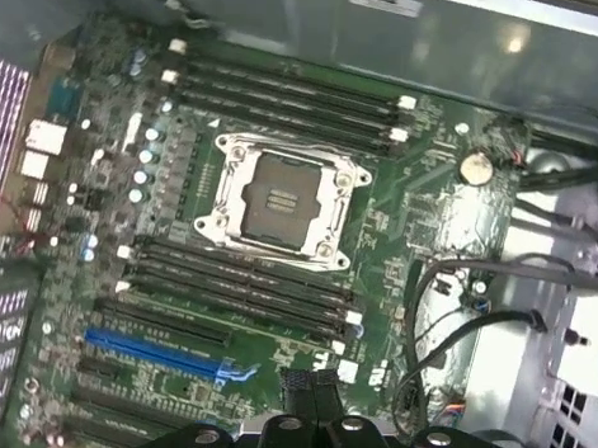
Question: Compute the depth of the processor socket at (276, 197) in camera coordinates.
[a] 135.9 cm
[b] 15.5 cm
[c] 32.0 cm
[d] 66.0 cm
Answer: c

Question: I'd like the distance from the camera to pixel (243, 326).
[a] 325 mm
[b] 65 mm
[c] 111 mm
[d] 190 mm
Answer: a

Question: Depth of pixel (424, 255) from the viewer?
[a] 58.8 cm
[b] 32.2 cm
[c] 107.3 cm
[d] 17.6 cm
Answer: b

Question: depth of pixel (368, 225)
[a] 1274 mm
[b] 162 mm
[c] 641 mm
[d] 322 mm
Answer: d

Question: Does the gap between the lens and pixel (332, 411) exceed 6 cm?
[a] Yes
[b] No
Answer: a

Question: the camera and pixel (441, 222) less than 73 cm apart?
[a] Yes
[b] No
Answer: a

